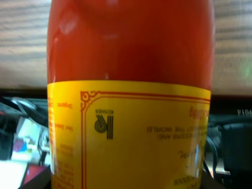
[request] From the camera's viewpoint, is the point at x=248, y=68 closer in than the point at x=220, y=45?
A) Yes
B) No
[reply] B
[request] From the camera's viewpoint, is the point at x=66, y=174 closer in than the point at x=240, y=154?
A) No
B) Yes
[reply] B
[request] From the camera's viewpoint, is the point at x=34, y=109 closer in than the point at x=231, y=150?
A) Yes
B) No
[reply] B
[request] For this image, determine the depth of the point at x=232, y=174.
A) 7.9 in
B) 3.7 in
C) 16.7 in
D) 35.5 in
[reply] A
